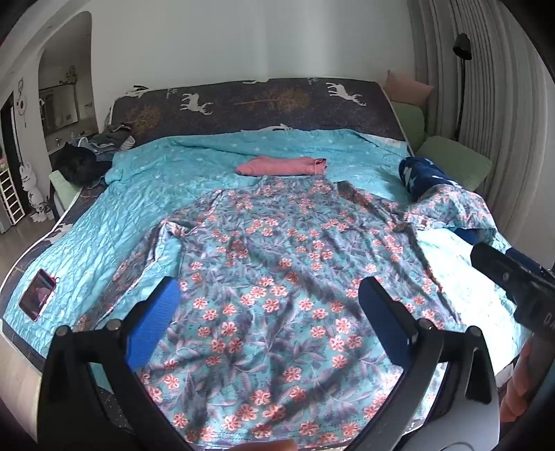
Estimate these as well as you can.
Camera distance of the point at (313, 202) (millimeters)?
462 mm
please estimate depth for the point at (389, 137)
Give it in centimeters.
100.4 cm
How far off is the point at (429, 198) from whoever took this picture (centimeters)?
35.7 cm
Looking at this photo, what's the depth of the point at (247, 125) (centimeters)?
107.4 cm
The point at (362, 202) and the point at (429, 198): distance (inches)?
6.2 in
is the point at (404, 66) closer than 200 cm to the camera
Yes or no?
yes
